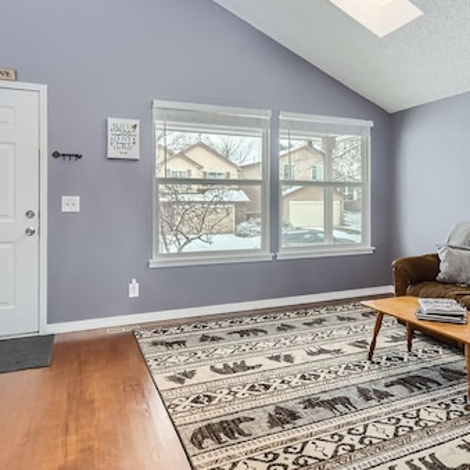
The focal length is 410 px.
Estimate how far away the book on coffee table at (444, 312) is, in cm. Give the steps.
Edge pixels: (417, 307), (467, 312)
True size ≈ 30.9 cm
Size in pixels = √((467 - 417)² + (312 - 307)²) = 50 px
Depth = focal length × true size / size in pixels = 410 × 30.9 / 50 = 253.4 cm
